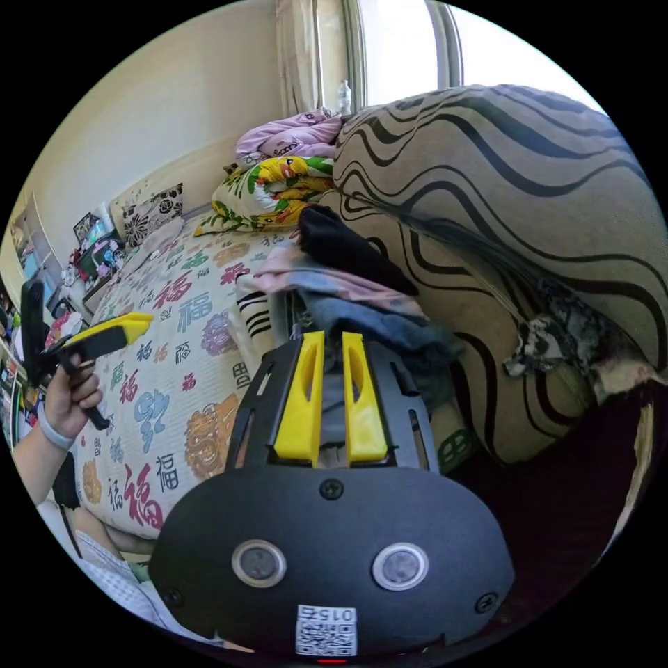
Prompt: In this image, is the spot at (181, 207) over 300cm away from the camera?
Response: No

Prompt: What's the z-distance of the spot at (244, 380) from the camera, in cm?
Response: 40.9

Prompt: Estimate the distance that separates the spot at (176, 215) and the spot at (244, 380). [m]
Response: 1.760

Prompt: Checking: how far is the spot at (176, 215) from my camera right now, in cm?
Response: 113.8

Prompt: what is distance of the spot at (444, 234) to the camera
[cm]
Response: 30.7

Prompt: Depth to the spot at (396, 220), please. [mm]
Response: 404

